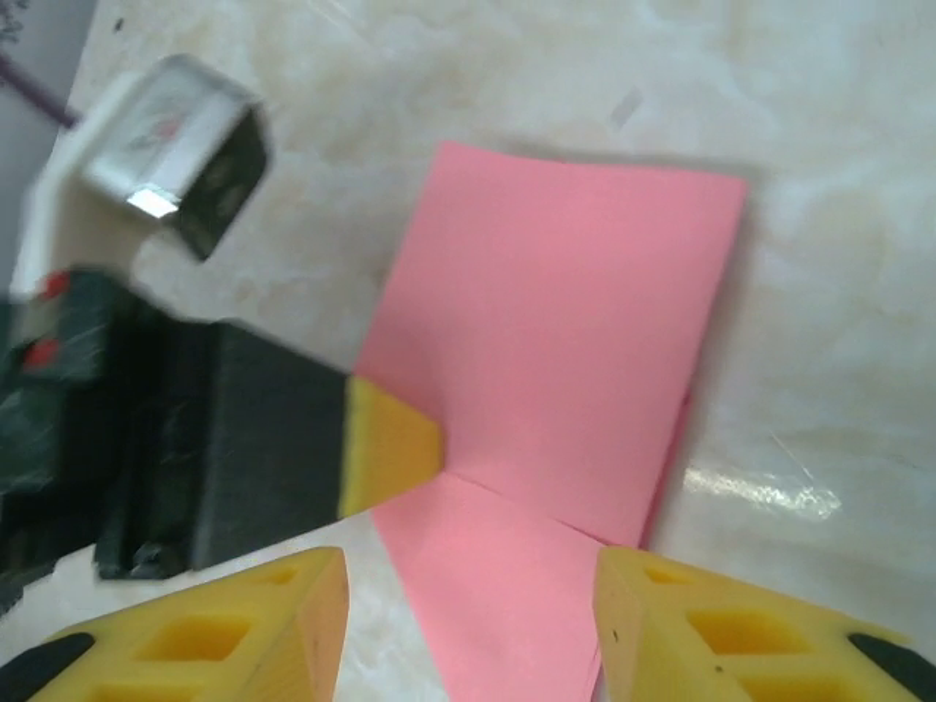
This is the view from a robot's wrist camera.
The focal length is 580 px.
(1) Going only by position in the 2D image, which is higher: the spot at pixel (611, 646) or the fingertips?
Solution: the fingertips
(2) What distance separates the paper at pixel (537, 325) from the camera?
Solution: 0.180m
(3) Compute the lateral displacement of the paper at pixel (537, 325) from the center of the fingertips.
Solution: right by 0.021m
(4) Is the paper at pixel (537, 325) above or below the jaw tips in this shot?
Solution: above
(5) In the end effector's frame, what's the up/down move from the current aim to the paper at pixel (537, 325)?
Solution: up by 0.003m
